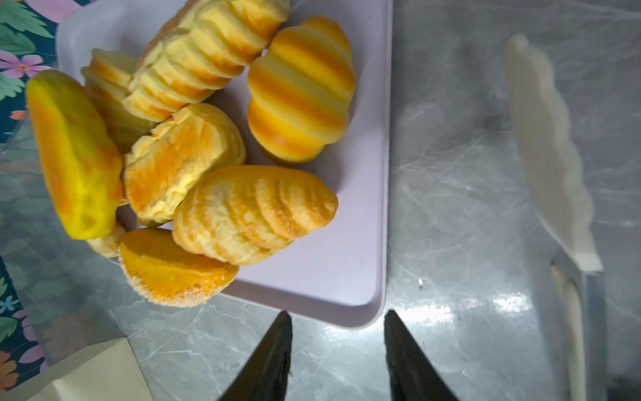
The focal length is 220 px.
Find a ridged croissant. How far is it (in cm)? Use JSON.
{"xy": [250, 208], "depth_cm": 13.8}
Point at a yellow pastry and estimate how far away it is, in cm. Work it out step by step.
Pixel: (301, 81)
Edge pixels: (249, 89), (354, 89)
Size in the image = 354 - 249 = 105 px
Actual size ~ 6.3 cm
Distance from the camera = focal length * actual size / size in the image = 220 * 6.3 / 105 = 13.2 cm
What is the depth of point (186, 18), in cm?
13.4
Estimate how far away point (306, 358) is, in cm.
21.9
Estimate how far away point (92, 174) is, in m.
0.17
